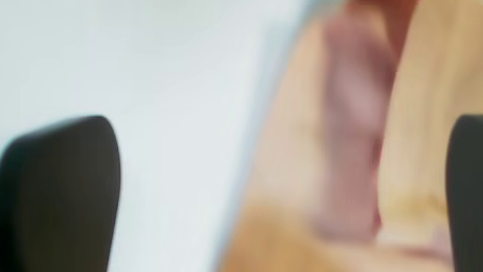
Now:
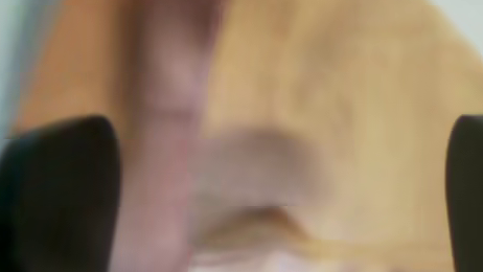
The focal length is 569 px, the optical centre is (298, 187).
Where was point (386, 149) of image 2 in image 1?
out of view
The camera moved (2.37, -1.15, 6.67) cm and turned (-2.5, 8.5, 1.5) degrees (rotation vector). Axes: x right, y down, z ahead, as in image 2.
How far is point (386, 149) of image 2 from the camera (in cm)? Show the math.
Same point in image 1: out of view, so can't triangulate
Depth by eye ~ 16.8 cm
